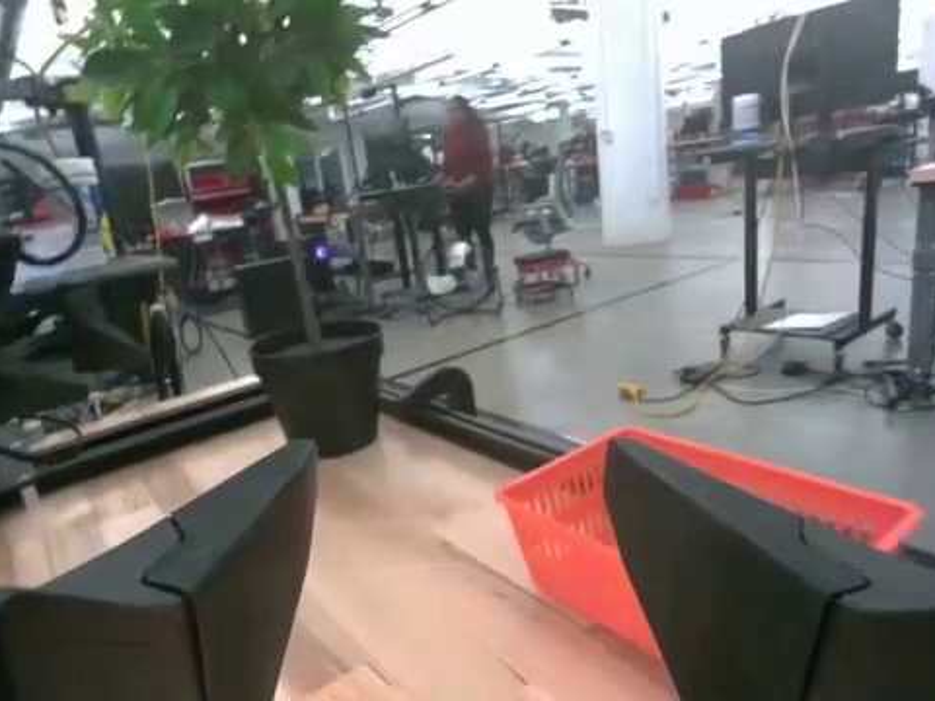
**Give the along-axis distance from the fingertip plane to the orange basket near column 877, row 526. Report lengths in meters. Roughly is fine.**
0.13

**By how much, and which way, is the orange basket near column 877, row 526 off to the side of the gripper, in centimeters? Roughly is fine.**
right by 19

